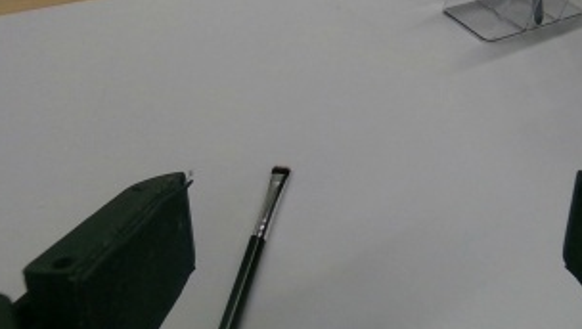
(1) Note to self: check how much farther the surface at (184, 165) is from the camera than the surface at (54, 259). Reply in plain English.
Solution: Around 16.9 cm, I think.
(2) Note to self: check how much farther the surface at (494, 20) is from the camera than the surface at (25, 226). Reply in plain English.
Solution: Around 9.3 cm, I think.
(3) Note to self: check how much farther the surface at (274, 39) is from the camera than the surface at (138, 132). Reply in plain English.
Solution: Around 6.8 cm, I think.
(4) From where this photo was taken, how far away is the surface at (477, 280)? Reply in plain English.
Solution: 18.2 cm from the camera.
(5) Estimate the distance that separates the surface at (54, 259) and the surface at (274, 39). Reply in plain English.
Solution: Estimated: 27.8 cm.
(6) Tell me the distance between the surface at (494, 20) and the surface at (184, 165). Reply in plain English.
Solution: 25.0 cm or so.
